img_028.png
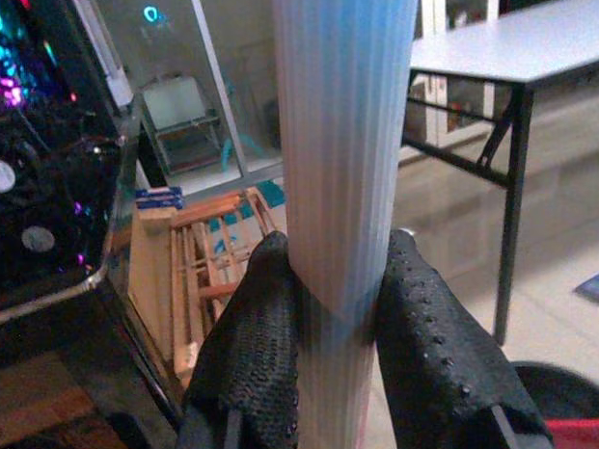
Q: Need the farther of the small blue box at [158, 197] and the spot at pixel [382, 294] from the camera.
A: small blue box at [158, 197]
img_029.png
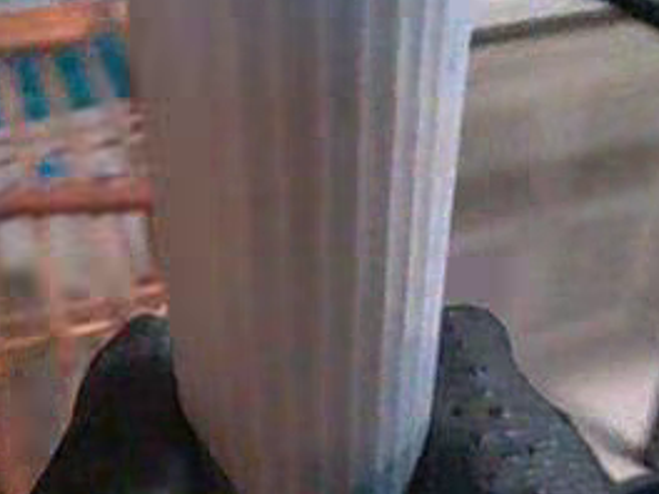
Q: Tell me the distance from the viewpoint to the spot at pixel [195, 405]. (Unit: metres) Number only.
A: 0.075
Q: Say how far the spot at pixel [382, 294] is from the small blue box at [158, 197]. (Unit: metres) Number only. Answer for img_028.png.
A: 1.141
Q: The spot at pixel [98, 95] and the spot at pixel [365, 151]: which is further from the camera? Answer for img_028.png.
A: spot at pixel [98, 95]
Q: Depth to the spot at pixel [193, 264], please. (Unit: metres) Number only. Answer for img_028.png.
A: 0.823
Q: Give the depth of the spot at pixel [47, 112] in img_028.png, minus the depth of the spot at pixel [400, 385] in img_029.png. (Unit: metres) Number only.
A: 0.744
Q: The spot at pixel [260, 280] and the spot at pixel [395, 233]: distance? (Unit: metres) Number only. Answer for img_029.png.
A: 0.009
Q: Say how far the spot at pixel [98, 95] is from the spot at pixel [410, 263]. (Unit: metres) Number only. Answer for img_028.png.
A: 0.946
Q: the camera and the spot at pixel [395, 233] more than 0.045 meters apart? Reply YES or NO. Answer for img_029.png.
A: YES
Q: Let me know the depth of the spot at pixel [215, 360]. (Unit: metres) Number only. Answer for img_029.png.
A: 0.071
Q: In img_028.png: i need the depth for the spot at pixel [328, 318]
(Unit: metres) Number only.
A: 0.080
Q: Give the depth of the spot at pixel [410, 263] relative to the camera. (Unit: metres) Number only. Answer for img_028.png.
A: 0.082
